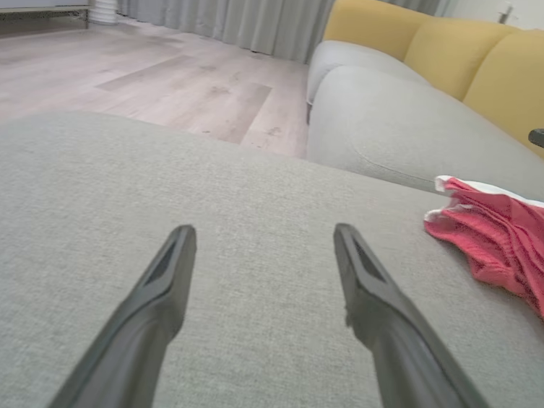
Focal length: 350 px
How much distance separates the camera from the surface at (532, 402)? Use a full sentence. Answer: The surface at (532, 402) lies at roughly 7.9 inches from the camera.
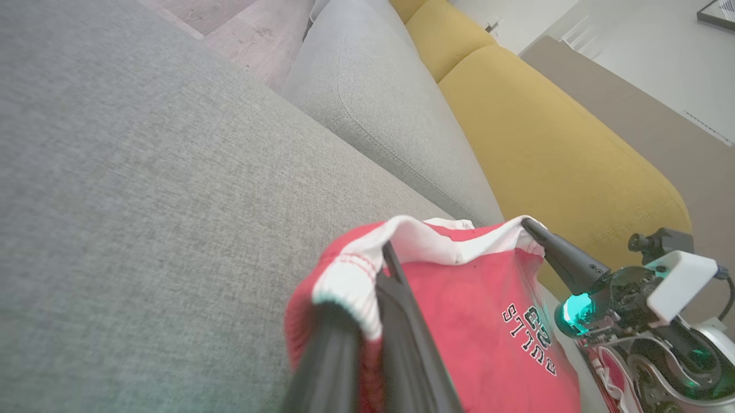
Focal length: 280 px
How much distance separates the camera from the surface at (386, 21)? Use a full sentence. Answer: The surface at (386, 21) lies at roughly 45.1 inches from the camera.
